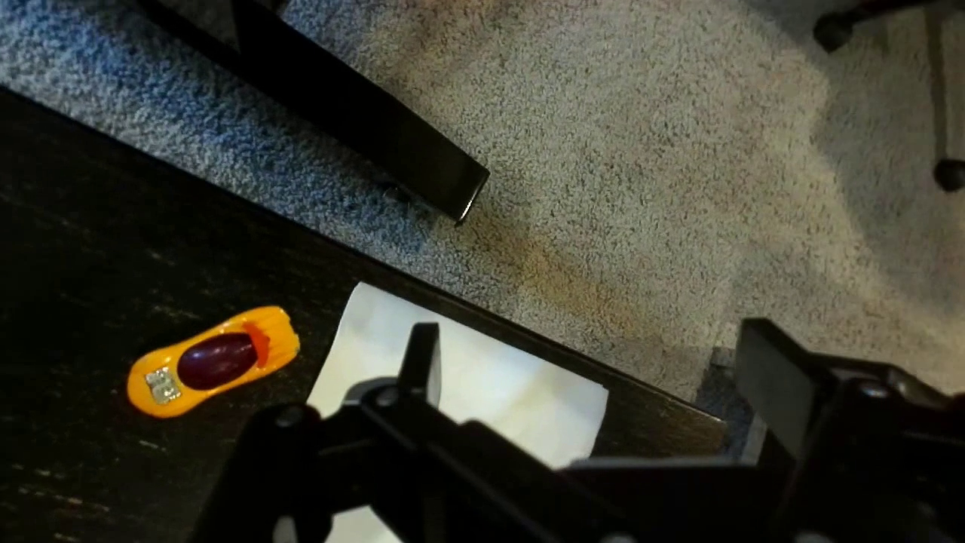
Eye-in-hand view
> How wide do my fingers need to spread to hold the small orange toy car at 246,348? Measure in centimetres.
2.7 centimetres.
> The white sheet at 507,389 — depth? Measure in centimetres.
31.4 centimetres.
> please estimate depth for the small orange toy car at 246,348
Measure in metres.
0.250 metres.
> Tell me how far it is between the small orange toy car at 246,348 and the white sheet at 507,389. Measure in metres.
0.140 metres.
